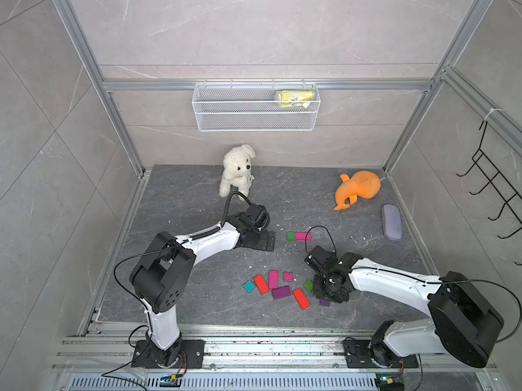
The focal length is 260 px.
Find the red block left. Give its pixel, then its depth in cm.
(263, 287), 87.4 cm
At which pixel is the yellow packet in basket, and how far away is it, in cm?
(304, 98), 86.5 cm
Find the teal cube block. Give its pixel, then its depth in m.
(249, 286), 0.869 m
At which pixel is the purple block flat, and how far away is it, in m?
(283, 290), 0.867 m
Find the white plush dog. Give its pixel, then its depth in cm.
(237, 160), 98.2 cm
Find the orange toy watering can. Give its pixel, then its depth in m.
(365, 184), 1.074 m
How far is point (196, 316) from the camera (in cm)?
82.2
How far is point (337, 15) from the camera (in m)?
0.78
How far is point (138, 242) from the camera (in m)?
0.99
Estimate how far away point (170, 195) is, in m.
1.14
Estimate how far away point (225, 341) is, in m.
0.79
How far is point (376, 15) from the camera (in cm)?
78.7
